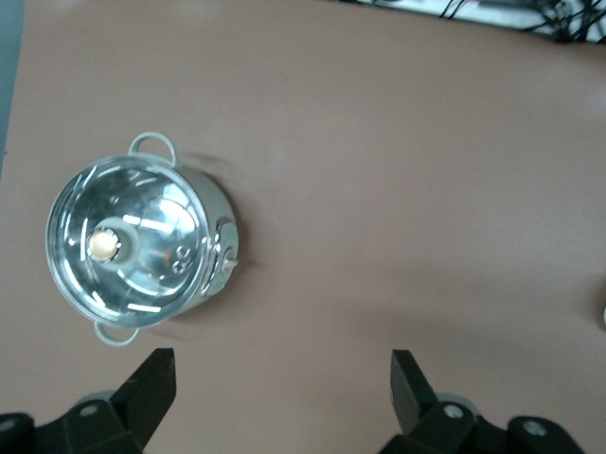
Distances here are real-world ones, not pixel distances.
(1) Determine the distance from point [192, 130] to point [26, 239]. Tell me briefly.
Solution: The Euclidean distance from point [192, 130] to point [26, 239] measures 14.8 in.
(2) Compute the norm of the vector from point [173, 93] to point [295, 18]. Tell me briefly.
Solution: The 3D distance between point [173, 93] and point [295, 18] comes to 9.6 in.
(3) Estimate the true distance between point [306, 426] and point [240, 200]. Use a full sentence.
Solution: In the real scene, point [306, 426] and point [240, 200] are separated by 15.9 in, point to point.
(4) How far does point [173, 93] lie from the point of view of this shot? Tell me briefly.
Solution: In camera coordinates, point [173, 93] has a depth of 25.0 in.
